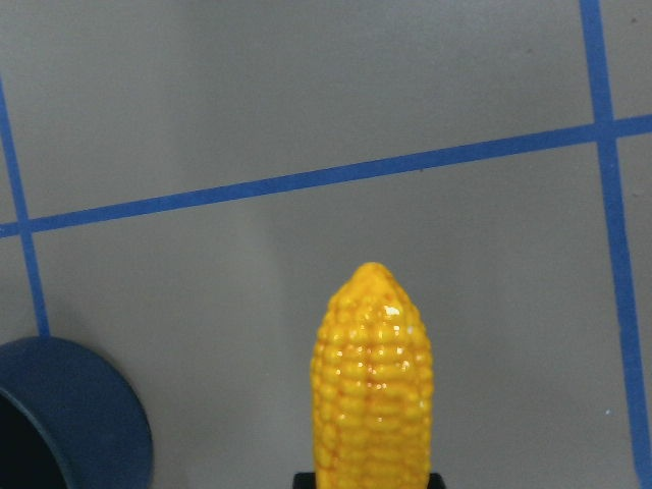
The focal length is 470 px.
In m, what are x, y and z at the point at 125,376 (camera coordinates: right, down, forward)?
(-0.148, 0.099, 0.347)

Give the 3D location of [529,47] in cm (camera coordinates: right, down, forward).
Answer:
(11.6, -11.2, 26.9)

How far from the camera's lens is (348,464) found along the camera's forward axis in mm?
124

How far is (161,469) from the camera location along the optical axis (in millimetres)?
348

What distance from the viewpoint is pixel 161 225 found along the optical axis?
1.080 ft

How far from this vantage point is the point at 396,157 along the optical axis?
0.29 metres

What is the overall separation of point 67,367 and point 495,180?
299 mm

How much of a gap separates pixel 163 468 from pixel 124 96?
0.27 metres

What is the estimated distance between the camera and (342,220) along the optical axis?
11.88 inches

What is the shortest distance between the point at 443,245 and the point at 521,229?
4.6 cm

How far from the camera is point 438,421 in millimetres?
301

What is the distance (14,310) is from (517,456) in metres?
0.38

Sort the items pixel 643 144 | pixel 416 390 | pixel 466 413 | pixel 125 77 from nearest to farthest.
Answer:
pixel 416 390, pixel 643 144, pixel 466 413, pixel 125 77

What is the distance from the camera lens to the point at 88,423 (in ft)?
0.94

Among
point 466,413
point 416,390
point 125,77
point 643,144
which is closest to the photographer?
point 416,390

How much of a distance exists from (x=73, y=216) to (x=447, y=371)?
0.930 ft

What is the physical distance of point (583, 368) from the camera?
279 mm

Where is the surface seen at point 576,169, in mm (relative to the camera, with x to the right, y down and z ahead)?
(144, -42, 270)

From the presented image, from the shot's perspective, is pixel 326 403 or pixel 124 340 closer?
pixel 326 403

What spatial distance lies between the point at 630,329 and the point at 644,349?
0.01 meters

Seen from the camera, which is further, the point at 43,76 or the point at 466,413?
the point at 43,76

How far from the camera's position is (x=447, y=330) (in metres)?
0.29

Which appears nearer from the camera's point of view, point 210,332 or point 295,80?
point 295,80
